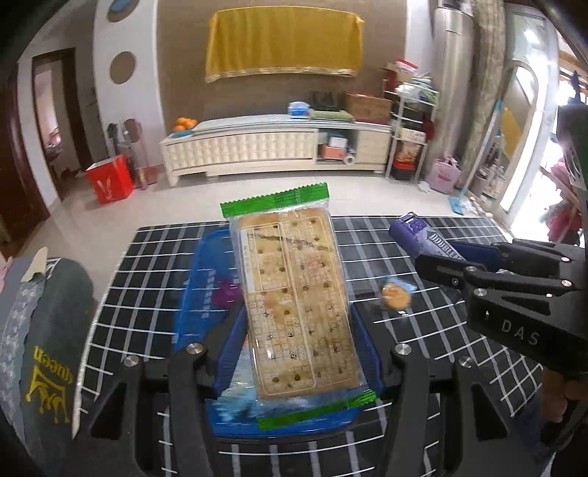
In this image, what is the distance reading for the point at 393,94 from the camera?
1.322 m

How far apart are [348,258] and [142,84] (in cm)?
198.5

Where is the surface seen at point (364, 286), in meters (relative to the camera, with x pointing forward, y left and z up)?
(0.396, -0.122, -0.073)

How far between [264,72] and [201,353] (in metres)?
1.774

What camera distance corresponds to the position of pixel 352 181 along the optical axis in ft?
5.226

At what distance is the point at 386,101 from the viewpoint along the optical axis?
1.327 m

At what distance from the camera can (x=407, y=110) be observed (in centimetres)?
128.1

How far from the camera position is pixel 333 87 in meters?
1.434

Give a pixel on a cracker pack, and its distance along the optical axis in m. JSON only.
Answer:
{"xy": [298, 301], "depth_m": 0.105}

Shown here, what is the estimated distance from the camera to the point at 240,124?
1.314 meters

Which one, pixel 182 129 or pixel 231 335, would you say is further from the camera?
pixel 182 129

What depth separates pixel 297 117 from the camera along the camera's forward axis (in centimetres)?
138.8

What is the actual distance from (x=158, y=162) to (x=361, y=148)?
172.7 cm

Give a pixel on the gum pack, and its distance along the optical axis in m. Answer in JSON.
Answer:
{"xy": [426, 239], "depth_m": 0.138}

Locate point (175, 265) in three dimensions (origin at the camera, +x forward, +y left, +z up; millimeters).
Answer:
(415, 249, -40)

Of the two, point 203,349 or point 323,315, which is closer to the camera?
point 203,349

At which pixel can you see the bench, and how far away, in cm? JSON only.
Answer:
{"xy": [450, 333], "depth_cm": 31.5}

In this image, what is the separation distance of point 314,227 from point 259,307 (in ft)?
0.166

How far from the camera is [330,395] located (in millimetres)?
90

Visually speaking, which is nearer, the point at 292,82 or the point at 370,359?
the point at 370,359
